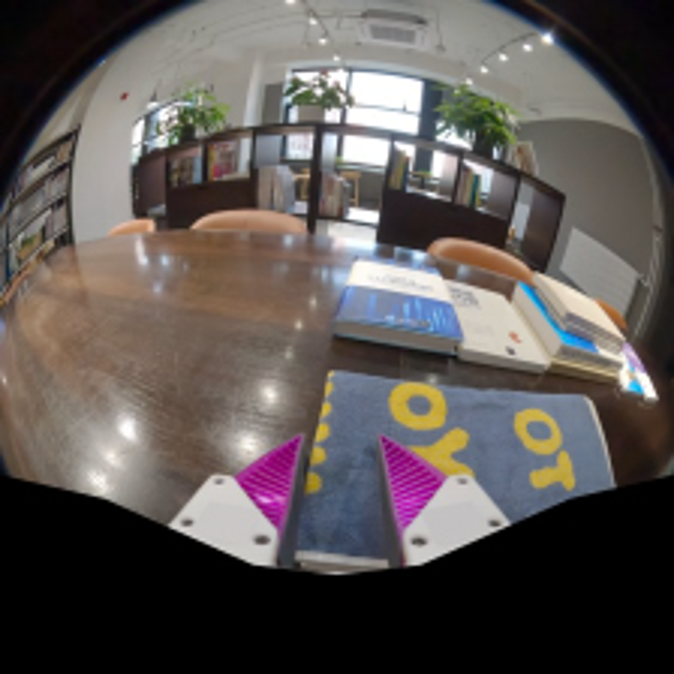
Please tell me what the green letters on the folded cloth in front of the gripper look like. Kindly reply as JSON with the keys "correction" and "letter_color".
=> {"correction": "The letters on the folded cloth are not green; they are yellow.", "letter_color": "yellow"}
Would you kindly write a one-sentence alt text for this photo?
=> A gripper with magenta fingers reaches over a folded cloth on a dark wooden table, with books, chairs and shelves beyond.
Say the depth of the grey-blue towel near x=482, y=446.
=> Measured from the camera, the grey-blue towel near x=482, y=446 is 190 mm away.
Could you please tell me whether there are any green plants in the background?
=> Yes, there are.
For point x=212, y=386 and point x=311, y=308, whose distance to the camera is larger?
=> Comparing how far point x=212, y=386 and point x=311, y=308 are from the camera, the farther is point x=311, y=308.
